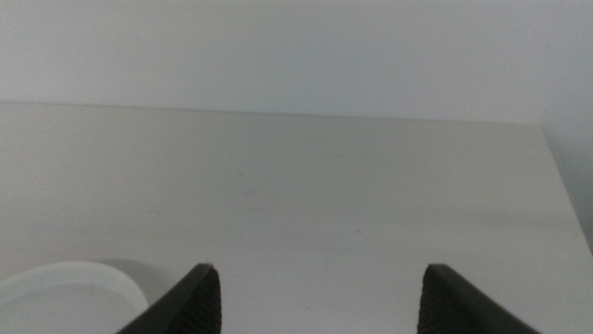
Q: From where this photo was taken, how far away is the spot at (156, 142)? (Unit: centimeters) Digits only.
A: 64
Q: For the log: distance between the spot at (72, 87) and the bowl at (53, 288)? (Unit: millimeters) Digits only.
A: 378
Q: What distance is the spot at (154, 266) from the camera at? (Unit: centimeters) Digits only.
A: 47
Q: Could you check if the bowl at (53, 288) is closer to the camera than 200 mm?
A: no
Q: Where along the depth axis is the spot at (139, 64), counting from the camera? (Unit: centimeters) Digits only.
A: 67
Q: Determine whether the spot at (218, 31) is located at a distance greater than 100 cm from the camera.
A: no
